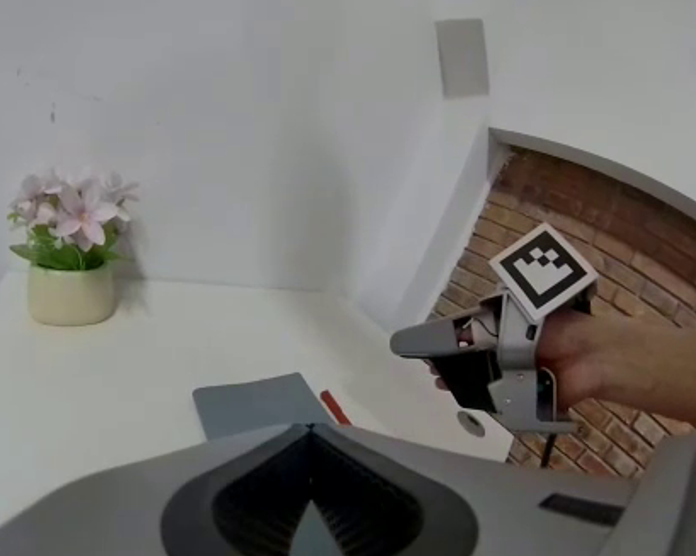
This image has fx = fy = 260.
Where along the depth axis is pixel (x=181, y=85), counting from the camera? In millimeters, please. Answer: 312 millimeters
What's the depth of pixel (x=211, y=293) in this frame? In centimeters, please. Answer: 47.3 centimeters
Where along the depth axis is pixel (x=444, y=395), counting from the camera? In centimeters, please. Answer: 50.8 centimeters
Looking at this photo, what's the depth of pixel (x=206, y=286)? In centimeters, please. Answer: 49.0 centimeters
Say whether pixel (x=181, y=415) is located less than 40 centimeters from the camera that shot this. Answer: yes
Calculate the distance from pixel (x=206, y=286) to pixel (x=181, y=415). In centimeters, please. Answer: 32.9 centimeters
